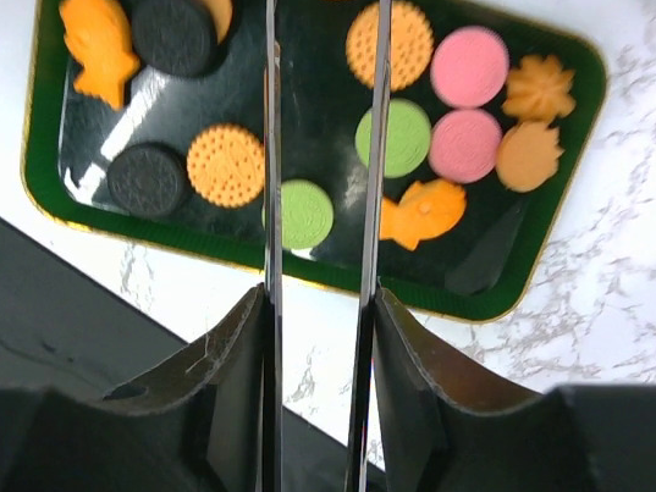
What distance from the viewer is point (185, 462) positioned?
0.059 meters

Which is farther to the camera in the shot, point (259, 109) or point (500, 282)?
point (500, 282)

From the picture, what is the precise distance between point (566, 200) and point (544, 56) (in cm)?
9.4

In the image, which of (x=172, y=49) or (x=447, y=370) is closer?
(x=447, y=370)

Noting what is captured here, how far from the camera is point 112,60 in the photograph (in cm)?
25.8

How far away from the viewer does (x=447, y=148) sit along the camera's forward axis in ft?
0.940

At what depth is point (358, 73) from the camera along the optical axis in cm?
26.9

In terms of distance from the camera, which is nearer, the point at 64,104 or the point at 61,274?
the point at 64,104

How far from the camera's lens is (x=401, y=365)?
9.1 cm

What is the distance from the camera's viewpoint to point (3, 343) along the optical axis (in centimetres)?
32.5

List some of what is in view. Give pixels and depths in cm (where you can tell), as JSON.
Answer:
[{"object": "cookies", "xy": [389, 44]}, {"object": "tray", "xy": [499, 260], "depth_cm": 32.0}]

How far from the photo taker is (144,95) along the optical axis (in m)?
0.278

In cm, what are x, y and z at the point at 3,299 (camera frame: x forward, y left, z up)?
(31.6, 21.7, -3.6)

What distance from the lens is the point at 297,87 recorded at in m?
0.280

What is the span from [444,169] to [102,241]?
0.223m

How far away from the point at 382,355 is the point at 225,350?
0.136 feet

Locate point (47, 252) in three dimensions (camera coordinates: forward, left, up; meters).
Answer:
(0.310, 0.184, -0.004)

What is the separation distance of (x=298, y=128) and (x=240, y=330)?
7.96 inches
